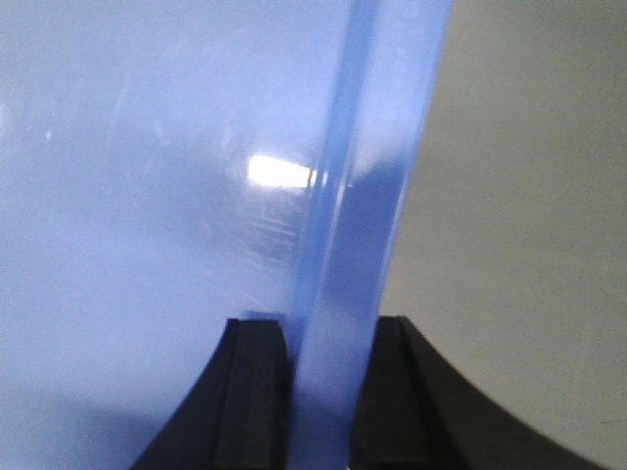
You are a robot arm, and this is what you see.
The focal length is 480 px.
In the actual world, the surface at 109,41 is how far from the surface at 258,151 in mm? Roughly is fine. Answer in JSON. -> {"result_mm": 53}
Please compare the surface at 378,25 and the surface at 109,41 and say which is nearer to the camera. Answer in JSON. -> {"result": "surface at 378,25"}
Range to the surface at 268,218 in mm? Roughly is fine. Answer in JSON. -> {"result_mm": 140}
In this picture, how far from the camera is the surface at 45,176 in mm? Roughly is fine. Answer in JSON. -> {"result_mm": 143}
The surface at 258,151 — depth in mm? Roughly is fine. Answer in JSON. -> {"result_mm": 140}
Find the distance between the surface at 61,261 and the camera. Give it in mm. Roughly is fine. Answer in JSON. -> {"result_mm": 144}
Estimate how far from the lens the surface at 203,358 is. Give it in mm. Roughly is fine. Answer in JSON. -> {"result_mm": 145}
